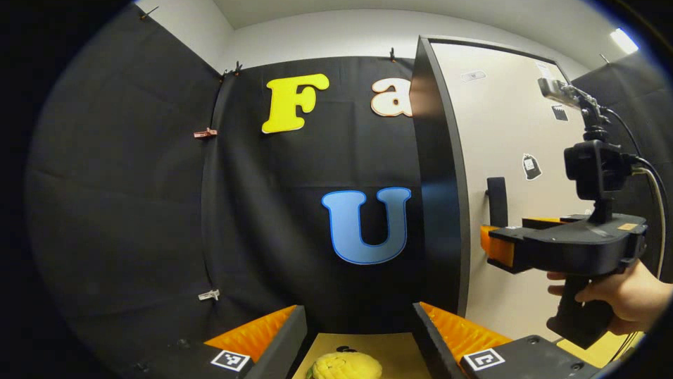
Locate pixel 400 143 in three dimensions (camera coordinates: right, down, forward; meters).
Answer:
(0.236, -0.197, 0.796)

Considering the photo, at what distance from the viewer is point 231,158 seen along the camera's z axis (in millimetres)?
793

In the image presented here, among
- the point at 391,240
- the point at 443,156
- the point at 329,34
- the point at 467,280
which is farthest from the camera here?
the point at 329,34

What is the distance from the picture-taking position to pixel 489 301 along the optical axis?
12.00 inches

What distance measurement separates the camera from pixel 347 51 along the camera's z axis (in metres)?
0.895

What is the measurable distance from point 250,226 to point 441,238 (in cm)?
63.9

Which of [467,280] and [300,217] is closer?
[467,280]

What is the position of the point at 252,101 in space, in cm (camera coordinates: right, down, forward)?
(-36.0, -41.9, 83.8)

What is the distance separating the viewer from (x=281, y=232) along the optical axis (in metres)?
0.770

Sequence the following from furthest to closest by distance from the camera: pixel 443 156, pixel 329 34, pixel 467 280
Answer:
1. pixel 329 34
2. pixel 443 156
3. pixel 467 280

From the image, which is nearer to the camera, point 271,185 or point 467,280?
point 467,280

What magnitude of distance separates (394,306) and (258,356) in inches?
31.12

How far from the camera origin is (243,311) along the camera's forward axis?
732 mm

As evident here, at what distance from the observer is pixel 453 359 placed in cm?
6.0

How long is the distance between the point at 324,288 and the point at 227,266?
383 millimetres

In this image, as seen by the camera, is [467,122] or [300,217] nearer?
[467,122]

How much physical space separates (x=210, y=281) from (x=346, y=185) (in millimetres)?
658

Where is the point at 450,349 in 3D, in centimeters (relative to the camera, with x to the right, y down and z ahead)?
(5.2, 8.6, 7.0)

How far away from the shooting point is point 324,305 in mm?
730

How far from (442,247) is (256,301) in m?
0.723

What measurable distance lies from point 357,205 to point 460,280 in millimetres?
478

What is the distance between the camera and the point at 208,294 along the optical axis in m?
0.638

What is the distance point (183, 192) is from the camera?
2.103 ft
